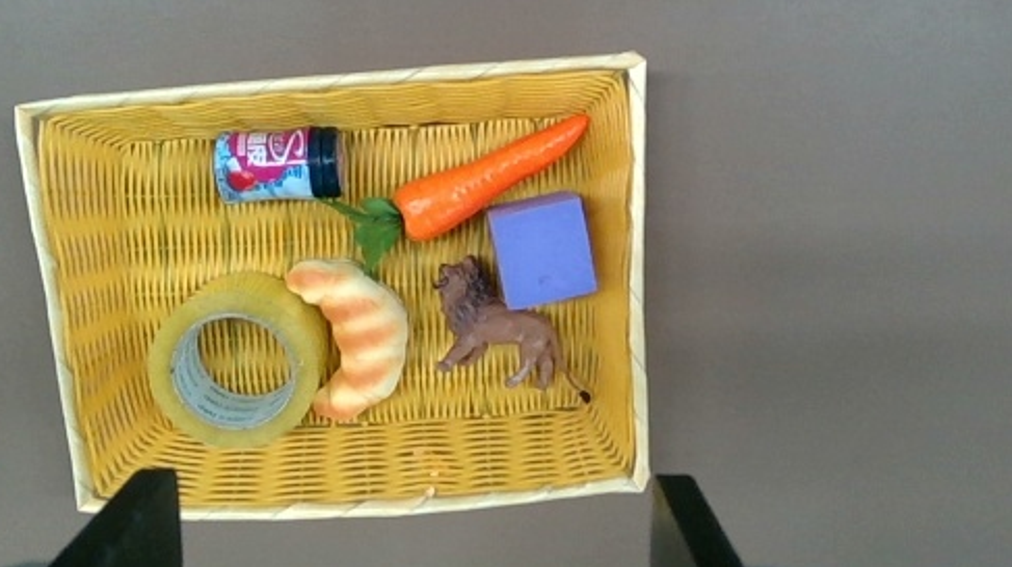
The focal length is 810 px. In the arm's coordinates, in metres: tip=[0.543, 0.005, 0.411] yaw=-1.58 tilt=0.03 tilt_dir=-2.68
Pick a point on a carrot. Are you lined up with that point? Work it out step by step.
Carrot: at (437, 202)
Spot straight below the gripper: (447, 212)
Error right in the picture: about -0.007 m
Error up in the picture: about 0.006 m
Picture right, in the arm's axes = (cos(yaw), sin(yaw)) = (cos(-1.58), sin(-1.58)) = (-0.009, -1.000)
Picture up, in the arm's axes = (-sin(yaw), cos(yaw)) = (1.000, -0.009)
Move = error right * picture right + error up * picture up = -0.007 * (-0.009, -1.000) + 0.006 * (1.000, -0.009) = (0.006, 0.007) m
Target = tip + move = (0.543, 0.005) + (0.006, 0.007) = (0.549, 0.012) m
Distance to move = sqrt(0.006^2 + 0.007^2) = 0.009 m
Lined up (within 0.02 m)? 0.009 < 0.02, so yes
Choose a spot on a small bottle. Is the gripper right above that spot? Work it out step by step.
Small bottle: at (294, 165)
Spot straight below the gripper: (447, 212)
Error right in the picture: about -0.097 m
Error up in the picture: about 0.033 m
Picture right, in the arm's axes = (cos(yaw), sin(yaw)) = (cos(-1.58), sin(-1.58)) = (-0.009, -1.000)
Picture up, in the arm's axes = (-sin(yaw), cos(yaw)) = (1.000, -0.009)
Move = error right * picture right + error up * picture up = -0.097 * (-0.009, -1.000) + 0.033 * (1.000, -0.009) = (0.034, 0.097) m
Target = tip + move = (0.543, 0.005) + (0.034, 0.097) = (0.577, 0.102) m
Distance to move = sqrt(0.034^2 + 0.097^2) = 0.103 m
Lined up (within 0.02 m)? 0.103 >= 0.02, so no
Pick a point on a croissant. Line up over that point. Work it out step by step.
Croissant: at (368, 316)
Spot straight below the gripper: (447, 212)
Error right in the picture: about -0.054 m
Error up in the picture: about -0.071 m
Picture right, in the arm's axes = (cos(yaw), sin(yaw)) = (cos(-1.58), sin(-1.58)) = (-0.009, -1.000)
Picture up, in the arm's axes = (-sin(yaw), cos(yaw)) = (1.000, -0.009)
Move = error right * picture right + error up * picture up = -0.054 * (-0.009, -1.000) + (-0.071) * (1.000, -0.009) = (-0.071, 0.055) m
Target = tip + move = (0.543, 0.005) + (-0.071, 0.055) = (0.472, 0.060) m
Distance to move = sqrt((-0.071)^2 + 0.055^2) = 0.090 m
Lined up before the move (within 0.02 m)? 0.090 >= 0.02, so no
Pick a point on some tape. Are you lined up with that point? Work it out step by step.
Tape: at (229, 420)
Spot straight below the gripper: (447, 212)
Error right in the picture: about -0.151 m
Error up in the picture: about -0.141 m
Picture right, in the arm's axes = (cos(yaw), sin(yaw)) = (cos(-1.58), sin(-1.58)) = (-0.009, -1.000)
Picture up, in the arm's axes = (-sin(yaw), cos(yaw)) = (1.000, -0.009)
Move = error right * picture right + error up * picture up = -0.151 * (-0.009, -1.000) + (-0.141) * (1.000, -0.009) = (-0.140, 0.152) m
Target = tip + move = (0.543, 0.005) + (-0.140, 0.152) = (0.403, 0.157) m
Distance to move = sqrt((-0.140)^2 + 0.152^2) = 0.207 m
Lined up (within 0.02 m)? 0.207 >= 0.02, so no
